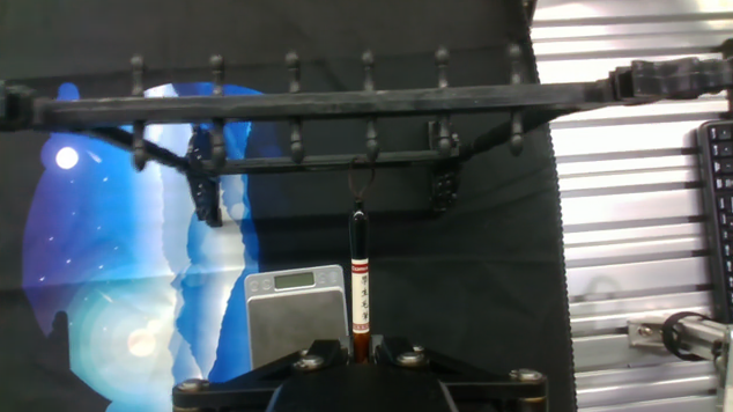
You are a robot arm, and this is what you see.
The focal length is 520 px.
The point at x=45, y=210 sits 0.564 meters from the camera.
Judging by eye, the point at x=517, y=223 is 0.599 meters from the camera.
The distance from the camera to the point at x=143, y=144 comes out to 0.238 meters.
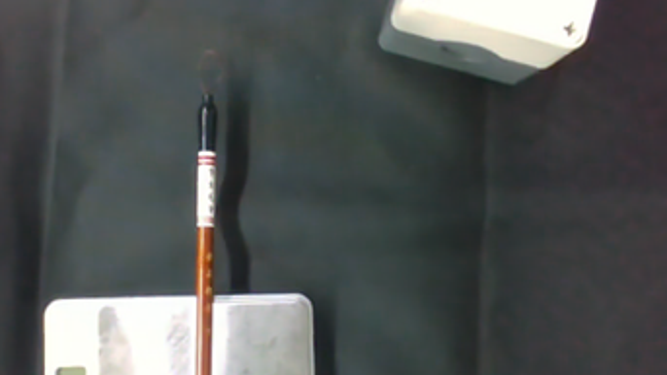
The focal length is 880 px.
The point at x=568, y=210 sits 0.444 meters from the camera.
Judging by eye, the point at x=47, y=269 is 0.417 meters from the camera.
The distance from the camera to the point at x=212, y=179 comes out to 0.410 meters.
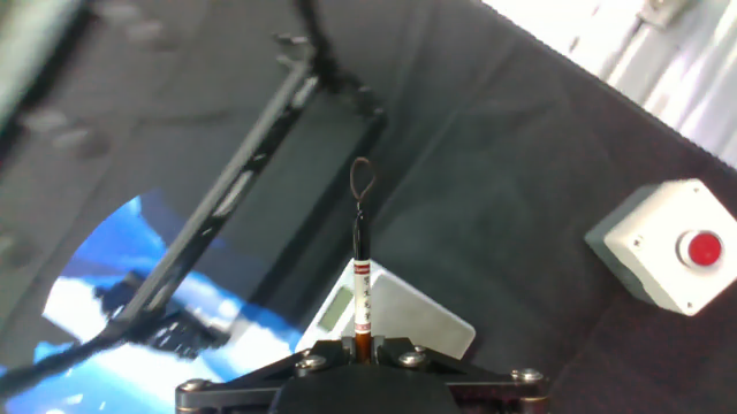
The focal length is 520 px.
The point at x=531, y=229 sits 0.471 meters from the camera.
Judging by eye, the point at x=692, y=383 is 0.466 meters from the camera.
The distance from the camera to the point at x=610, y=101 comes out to 0.473 meters.
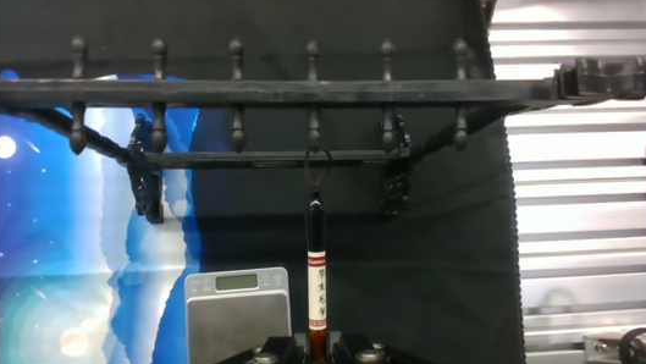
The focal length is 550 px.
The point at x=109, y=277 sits 0.569 meters from the camera.
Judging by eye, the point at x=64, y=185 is 0.575 meters from the camera.
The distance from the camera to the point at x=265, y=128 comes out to 0.597 meters.
